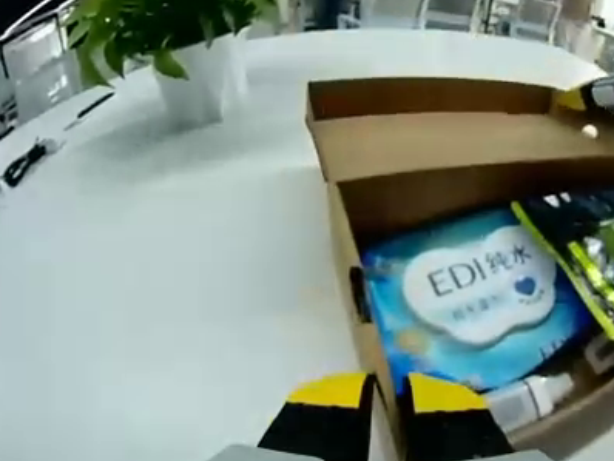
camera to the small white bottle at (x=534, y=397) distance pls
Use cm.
Around 13.1cm
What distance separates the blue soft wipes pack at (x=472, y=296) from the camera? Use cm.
Around 17.9cm
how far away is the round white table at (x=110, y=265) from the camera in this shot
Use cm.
Around 28.8cm
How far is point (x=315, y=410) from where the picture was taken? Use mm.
Around 85mm
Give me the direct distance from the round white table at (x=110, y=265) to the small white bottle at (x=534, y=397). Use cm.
Around 36.4cm
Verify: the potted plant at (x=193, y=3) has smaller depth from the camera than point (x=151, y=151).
Yes
